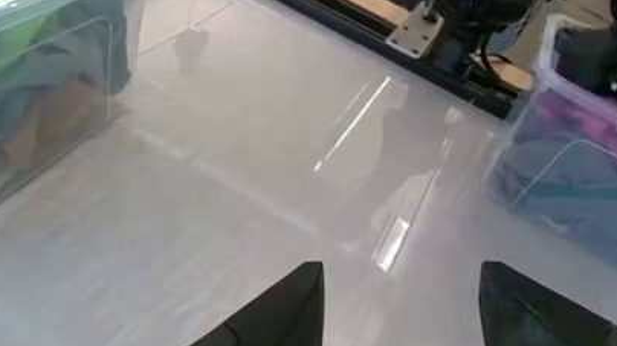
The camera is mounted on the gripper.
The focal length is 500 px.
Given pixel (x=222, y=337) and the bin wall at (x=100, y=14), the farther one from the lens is the bin wall at (x=100, y=14).
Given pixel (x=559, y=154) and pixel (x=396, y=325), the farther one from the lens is pixel (x=559, y=154).
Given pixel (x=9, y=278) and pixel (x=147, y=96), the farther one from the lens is pixel (x=147, y=96).
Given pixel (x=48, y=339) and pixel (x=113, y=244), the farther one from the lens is pixel (x=113, y=244).
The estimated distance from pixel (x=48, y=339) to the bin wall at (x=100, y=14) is 0.214 m.
